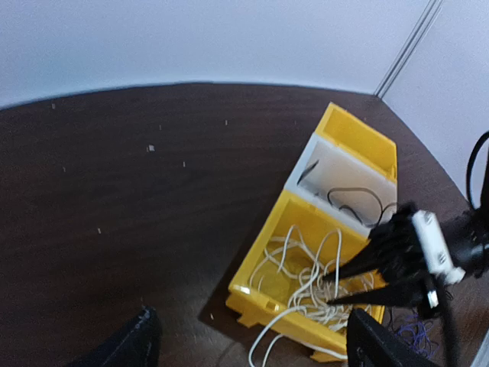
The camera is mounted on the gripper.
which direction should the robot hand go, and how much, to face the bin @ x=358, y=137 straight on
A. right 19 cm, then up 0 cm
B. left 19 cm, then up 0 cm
A. right 19 cm, then up 0 cm
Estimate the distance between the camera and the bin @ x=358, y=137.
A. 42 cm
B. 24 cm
A. 42 cm
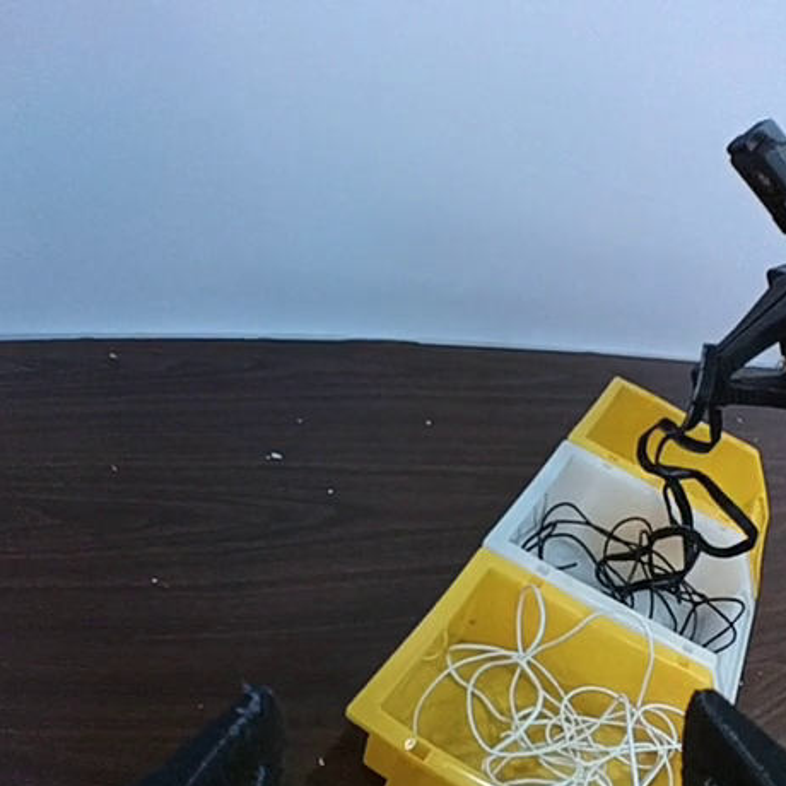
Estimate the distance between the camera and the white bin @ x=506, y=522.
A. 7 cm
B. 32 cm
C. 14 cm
B. 32 cm
